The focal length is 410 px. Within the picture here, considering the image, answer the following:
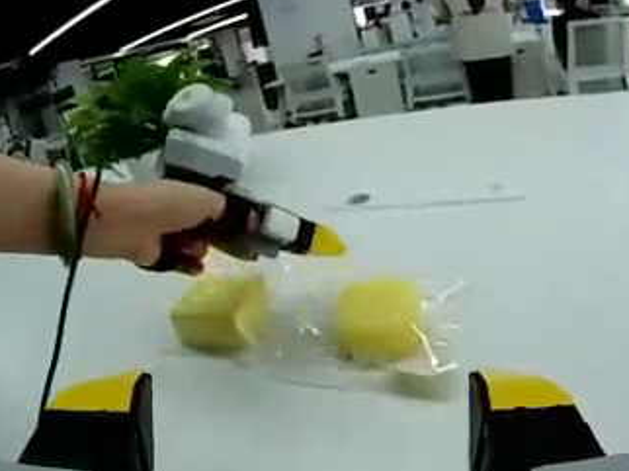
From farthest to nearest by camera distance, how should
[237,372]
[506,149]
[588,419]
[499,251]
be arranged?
[506,149]
[499,251]
[237,372]
[588,419]

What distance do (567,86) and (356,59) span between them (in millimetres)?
1706

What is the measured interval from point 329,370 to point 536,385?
0.258 m

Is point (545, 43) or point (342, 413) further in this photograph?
point (545, 43)

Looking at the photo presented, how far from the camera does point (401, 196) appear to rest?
619mm

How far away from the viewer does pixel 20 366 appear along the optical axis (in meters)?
0.418

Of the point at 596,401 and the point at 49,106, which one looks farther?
the point at 49,106

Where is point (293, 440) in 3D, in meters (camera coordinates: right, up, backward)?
(-0.014, -0.151, -0.276)

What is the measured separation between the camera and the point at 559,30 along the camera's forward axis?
7.406ft

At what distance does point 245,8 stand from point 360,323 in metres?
5.955

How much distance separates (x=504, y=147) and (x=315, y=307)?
1.637 feet

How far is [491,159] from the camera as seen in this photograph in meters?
0.655

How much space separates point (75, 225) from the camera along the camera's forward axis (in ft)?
0.839

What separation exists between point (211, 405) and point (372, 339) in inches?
5.80

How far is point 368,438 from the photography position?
26.3 cm

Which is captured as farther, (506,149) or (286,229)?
(506,149)

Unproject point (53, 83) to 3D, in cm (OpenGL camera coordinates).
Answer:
(-394.6, 220.8, -500.8)

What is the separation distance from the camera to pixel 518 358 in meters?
0.284

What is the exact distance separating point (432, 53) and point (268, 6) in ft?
10.524

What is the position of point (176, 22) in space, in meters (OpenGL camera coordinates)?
(-2.005, 3.048, -5.162)

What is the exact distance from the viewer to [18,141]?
15.864 ft

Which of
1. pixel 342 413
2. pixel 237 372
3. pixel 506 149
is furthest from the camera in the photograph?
pixel 506 149

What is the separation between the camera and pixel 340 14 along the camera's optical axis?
16.407ft
